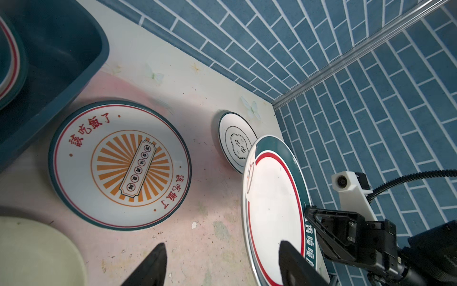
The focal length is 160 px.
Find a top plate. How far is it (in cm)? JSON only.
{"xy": [119, 162], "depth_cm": 23.0}
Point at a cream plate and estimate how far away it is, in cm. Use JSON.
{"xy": [237, 135], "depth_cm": 46.2}
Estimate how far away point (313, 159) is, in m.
0.709
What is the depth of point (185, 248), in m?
0.257
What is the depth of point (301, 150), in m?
0.745
